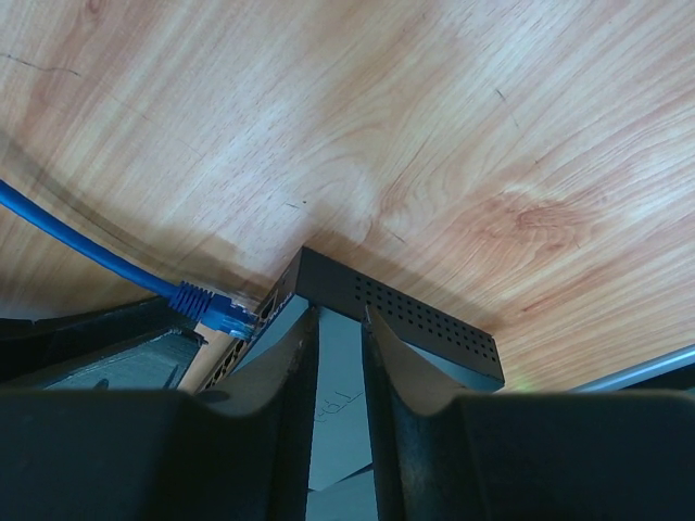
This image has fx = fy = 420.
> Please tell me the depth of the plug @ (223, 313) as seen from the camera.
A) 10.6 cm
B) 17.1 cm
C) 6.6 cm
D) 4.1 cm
B
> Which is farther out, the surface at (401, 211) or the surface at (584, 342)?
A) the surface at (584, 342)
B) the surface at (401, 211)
A
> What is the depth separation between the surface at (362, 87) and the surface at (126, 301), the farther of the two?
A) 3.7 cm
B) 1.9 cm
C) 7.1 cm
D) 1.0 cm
C
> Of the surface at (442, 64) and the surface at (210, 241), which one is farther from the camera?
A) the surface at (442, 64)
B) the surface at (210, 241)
B
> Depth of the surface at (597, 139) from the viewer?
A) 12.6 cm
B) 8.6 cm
A
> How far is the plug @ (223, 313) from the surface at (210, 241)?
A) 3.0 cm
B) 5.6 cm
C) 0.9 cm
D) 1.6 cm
A
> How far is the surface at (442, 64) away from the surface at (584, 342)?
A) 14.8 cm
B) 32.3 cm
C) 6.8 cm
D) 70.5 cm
A
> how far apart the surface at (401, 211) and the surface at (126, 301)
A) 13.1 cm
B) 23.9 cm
A
